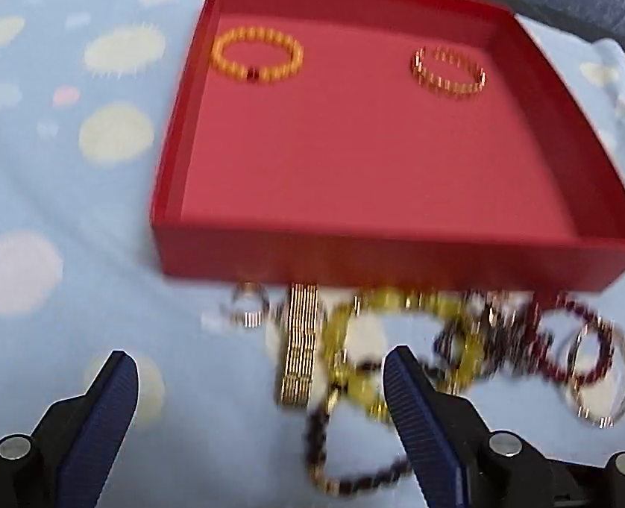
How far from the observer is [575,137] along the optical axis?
25.3 cm

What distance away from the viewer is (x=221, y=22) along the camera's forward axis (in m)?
0.31

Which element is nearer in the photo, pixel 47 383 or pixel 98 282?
pixel 47 383

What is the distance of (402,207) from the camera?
24.0cm

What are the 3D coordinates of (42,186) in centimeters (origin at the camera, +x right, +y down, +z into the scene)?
(-14.2, -3.5, 21.0)

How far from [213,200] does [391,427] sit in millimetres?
136

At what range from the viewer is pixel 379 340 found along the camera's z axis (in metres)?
0.20

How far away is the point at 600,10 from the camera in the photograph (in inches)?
33.19

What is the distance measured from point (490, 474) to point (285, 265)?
0.13m

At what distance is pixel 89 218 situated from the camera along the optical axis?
20.5 cm

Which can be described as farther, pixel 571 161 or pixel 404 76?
pixel 404 76

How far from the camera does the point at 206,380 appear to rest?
0.575 feet

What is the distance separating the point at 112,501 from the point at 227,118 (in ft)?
0.68

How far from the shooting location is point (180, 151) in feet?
0.68

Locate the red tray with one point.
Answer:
[377, 263]

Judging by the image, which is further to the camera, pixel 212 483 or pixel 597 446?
pixel 597 446

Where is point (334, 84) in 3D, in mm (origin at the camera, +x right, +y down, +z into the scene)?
(16, -111, 289)

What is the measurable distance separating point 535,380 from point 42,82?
1.134 feet
